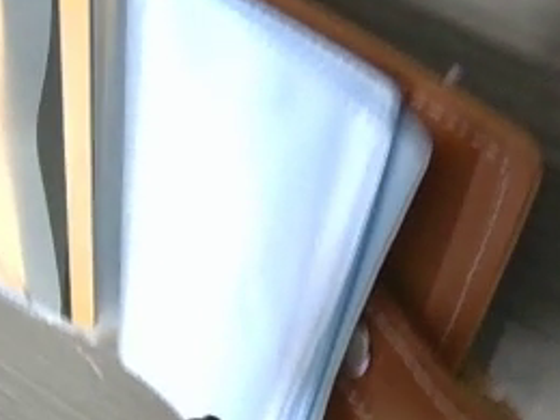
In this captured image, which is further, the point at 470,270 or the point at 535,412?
the point at 535,412

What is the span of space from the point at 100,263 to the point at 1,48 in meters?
0.044

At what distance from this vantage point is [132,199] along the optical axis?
7.00 inches

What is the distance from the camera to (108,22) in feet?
0.535

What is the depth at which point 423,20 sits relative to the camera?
0.459 ft

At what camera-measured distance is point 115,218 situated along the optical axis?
0.185 m

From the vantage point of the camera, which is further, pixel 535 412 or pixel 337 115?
pixel 535 412

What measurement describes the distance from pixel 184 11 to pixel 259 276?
42 millimetres

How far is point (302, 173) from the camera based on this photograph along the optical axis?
0.462 feet

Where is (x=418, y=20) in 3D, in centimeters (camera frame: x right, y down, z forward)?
(2.1, -2.8, 14.0)

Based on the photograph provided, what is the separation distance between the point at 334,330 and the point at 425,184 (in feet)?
0.092

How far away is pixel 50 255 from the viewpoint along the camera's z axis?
0.201 meters

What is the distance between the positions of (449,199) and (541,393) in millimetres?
48

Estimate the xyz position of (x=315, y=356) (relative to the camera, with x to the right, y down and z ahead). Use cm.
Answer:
(0.6, 2.3, 14.7)

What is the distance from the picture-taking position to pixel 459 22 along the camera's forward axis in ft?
0.446

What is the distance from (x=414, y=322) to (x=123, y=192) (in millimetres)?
66

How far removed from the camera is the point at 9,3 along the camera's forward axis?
17.4cm

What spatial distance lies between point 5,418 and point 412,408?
183mm

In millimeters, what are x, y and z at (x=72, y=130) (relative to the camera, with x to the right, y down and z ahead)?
(-36, -14, 180)

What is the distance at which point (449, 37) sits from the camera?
0.138 m
